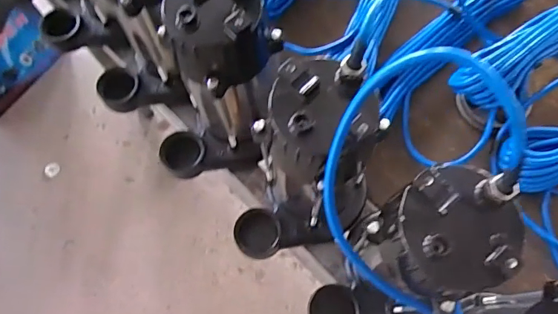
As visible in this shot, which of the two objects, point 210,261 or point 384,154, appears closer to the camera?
point 384,154

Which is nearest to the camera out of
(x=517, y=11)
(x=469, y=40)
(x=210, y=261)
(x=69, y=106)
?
(x=469, y=40)

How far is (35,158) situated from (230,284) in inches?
32.26

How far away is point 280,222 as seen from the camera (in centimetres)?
49.7

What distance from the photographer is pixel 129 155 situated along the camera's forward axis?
1.406m

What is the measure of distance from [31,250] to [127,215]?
29.8cm

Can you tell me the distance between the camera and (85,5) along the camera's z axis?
23.91 inches

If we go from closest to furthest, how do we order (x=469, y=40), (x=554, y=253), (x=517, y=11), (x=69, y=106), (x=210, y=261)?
1. (x=554, y=253)
2. (x=469, y=40)
3. (x=517, y=11)
4. (x=210, y=261)
5. (x=69, y=106)

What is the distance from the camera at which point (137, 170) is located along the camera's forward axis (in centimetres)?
138.4

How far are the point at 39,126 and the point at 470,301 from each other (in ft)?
4.943

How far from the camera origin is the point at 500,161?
20.45 inches

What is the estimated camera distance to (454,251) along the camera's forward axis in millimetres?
287

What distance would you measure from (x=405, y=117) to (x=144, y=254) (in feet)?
3.311

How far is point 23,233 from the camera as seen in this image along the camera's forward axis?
1374 millimetres

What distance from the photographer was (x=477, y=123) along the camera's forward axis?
0.556m

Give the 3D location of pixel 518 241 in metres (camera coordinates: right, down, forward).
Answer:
(0.161, 0.056, 0.290)

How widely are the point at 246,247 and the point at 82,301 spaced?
102.0 cm

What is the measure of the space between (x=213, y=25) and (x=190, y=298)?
3.468 feet

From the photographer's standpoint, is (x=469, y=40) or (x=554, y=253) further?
(x=469, y=40)

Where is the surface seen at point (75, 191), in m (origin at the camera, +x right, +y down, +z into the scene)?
(-0.640, 0.108, 1.389)

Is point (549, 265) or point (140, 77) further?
point (140, 77)

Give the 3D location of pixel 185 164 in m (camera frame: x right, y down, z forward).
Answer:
(-0.112, 0.009, 0.528)

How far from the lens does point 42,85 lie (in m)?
1.566
